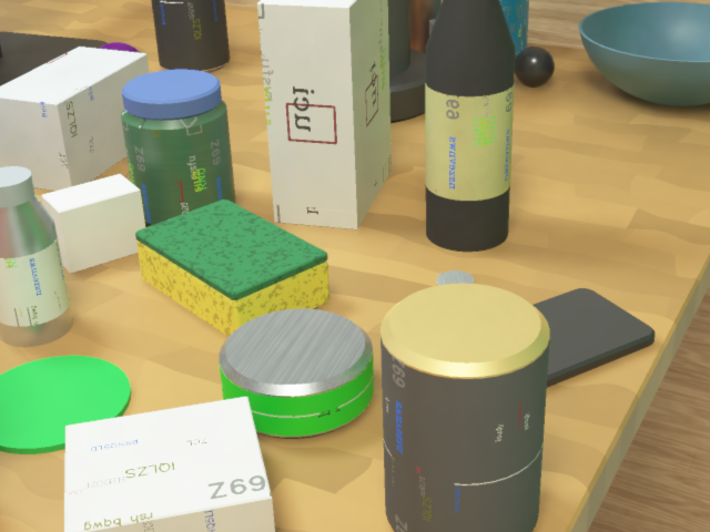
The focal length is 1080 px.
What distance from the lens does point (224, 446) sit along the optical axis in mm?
521

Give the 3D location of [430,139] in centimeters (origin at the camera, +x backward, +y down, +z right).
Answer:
(-73.2, -8.7, 5.2)

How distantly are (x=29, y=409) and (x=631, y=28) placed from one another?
0.737m

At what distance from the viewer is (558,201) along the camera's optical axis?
0.823 meters

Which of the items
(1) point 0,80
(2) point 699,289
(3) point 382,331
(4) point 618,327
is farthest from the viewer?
(1) point 0,80

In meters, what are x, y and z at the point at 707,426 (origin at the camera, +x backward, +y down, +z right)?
(-1.362, 0.205, 0.450)

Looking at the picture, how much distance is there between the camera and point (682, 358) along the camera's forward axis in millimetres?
1336

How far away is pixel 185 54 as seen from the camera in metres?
1.099

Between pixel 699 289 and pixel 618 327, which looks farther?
pixel 699 289

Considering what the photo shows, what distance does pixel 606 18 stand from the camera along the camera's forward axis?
106.7 centimetres

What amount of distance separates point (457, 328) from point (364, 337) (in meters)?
0.141

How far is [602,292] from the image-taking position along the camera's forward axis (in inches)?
27.58

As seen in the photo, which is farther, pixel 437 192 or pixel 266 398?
pixel 437 192

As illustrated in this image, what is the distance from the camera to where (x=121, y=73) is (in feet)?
2.954

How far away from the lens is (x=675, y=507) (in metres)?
1.443

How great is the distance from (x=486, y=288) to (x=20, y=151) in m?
0.505

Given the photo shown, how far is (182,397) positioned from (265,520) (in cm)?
14.1
